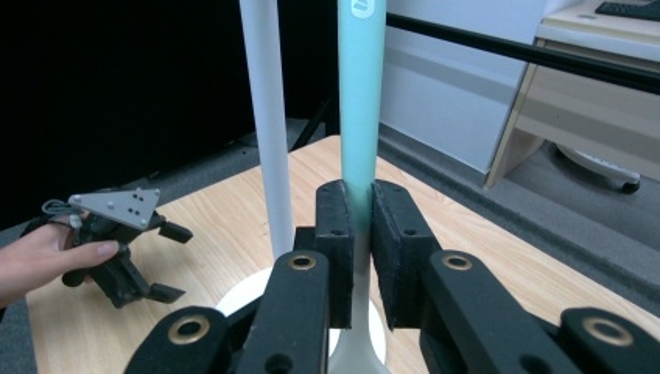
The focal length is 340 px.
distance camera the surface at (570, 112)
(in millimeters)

Looks like 1223 millimeters.

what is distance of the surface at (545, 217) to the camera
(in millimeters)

The surface at (545, 217) sits about 1421 millimeters away.

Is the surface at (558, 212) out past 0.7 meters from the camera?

yes

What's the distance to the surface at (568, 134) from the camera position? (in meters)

The surface at (568, 134) sits about 1.256 meters away.

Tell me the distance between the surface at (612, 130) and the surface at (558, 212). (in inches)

Best guess: 16.7 inches.

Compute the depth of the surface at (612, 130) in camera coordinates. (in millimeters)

Around 1151 millimeters.

